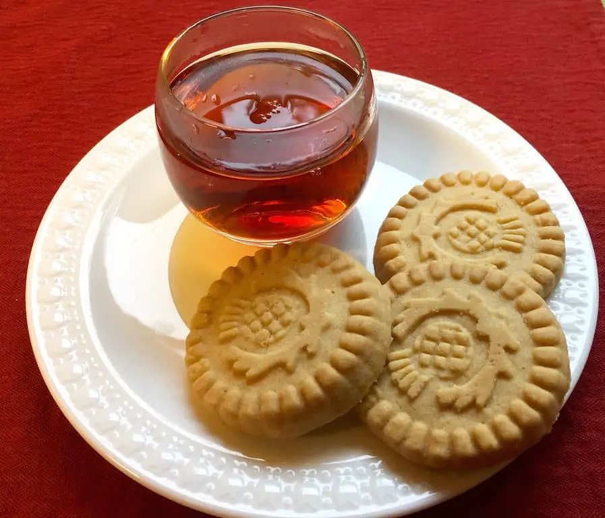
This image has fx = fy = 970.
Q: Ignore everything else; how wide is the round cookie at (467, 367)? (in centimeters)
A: 6 centimetres.
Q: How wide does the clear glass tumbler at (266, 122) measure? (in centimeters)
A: 7 centimetres.
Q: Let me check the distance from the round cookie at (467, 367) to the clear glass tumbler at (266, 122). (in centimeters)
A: 11 centimetres.
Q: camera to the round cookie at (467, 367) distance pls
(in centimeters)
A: 29 centimetres.
